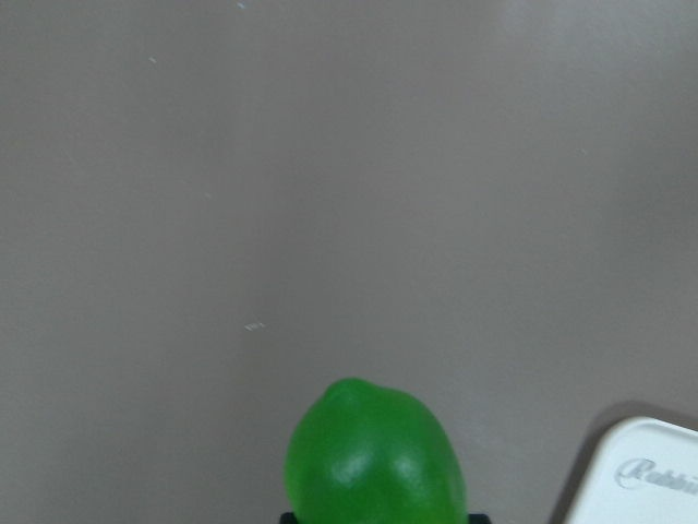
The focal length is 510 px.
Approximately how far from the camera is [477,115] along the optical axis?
34.7 cm

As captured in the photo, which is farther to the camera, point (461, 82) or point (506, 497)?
point (506, 497)

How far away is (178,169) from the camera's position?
33.9 cm

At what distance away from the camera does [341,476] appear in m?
0.144

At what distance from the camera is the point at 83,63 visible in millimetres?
324

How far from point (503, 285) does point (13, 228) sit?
0.339m

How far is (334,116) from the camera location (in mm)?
340

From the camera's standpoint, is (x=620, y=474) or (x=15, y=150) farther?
(x=620, y=474)

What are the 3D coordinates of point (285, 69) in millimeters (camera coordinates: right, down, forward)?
(-42, -129, 333)

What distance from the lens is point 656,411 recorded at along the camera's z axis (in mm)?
391

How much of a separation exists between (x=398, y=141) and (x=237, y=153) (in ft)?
0.358

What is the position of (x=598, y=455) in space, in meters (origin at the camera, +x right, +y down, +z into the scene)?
(0.191, 0.146, 0.388)

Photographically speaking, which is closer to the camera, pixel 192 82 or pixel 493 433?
pixel 192 82

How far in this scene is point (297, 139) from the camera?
1.119ft

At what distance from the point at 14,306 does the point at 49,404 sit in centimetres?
7.3

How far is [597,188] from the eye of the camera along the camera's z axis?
1.183 feet

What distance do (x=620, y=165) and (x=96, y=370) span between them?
1.302ft

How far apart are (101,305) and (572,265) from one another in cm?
33.4

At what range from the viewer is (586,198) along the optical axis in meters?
0.361

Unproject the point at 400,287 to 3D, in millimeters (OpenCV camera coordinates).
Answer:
(37, 16, 362)

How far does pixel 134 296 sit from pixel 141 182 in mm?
78
